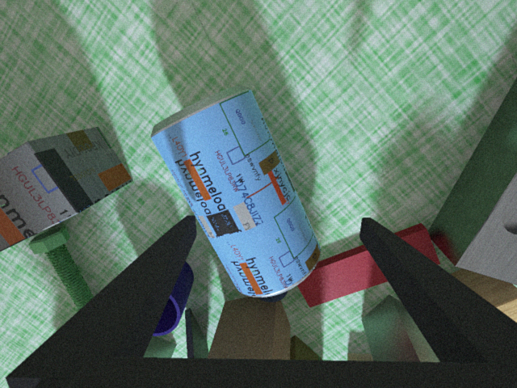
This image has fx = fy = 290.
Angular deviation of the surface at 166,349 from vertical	0°
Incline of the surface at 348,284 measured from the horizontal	0°
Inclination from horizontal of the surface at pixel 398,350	90°
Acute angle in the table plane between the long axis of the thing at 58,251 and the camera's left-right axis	75°
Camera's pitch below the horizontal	68°
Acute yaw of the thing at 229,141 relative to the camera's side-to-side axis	65°
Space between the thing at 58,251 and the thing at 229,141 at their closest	5 inches
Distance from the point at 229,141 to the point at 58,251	8 inches
